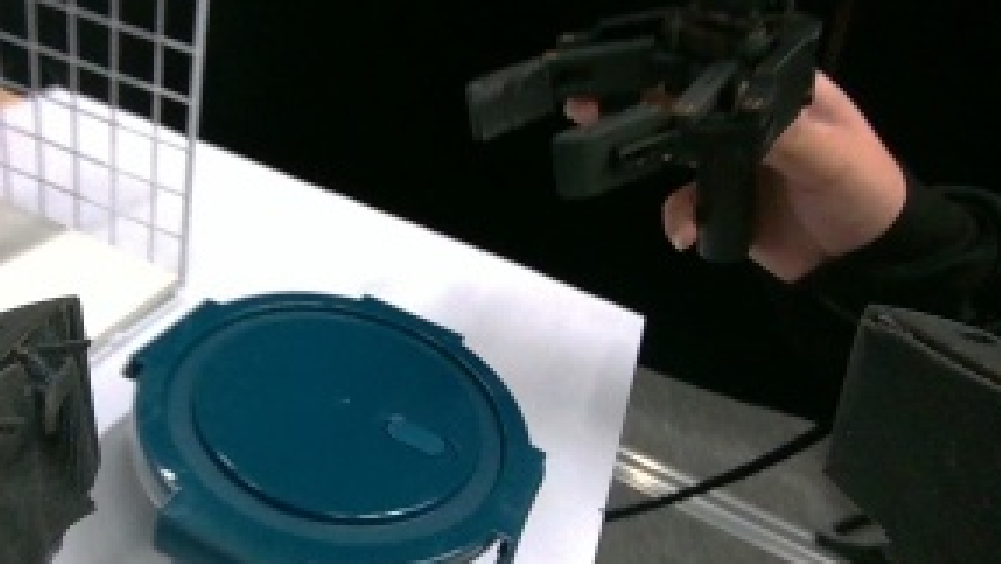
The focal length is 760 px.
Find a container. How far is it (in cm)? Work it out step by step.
Pixel: (330, 453)
Edge pixels: (147, 490), (525, 436)
Size in the image = √((525 − 147)² + (490 − 436)²) = 382 px
Actual size ≈ 13.9 cm
Distance from the camera = focal length × actual size / size in the image = 760 × 13.9 / 382 = 27.7 cm
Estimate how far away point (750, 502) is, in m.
1.363
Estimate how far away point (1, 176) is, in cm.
49.6
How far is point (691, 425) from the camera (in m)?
1.506
